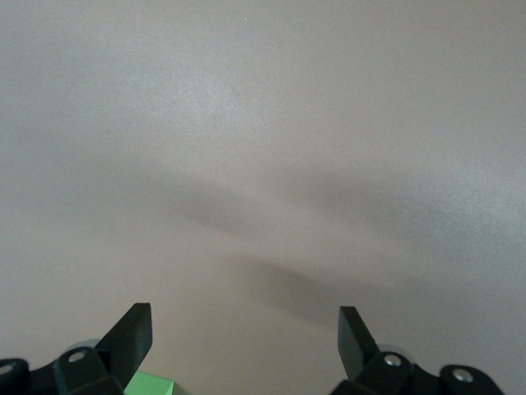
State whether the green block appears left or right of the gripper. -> left
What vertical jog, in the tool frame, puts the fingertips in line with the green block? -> down: 115 millimetres
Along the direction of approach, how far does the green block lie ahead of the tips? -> 116 millimetres
